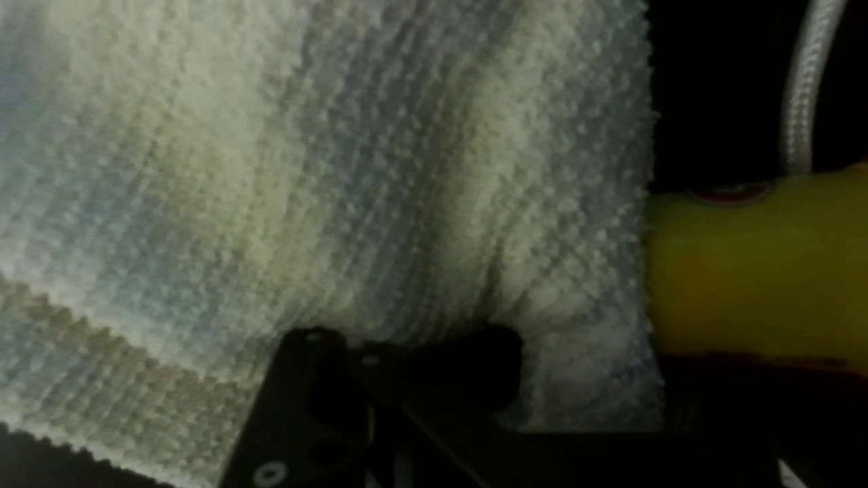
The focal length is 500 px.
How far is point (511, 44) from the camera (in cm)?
11.1
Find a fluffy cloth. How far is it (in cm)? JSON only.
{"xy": [354, 167], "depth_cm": 11.3}
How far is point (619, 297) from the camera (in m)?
0.118
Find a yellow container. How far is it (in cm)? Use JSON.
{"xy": [757, 248], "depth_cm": 10.9}
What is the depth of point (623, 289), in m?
0.117
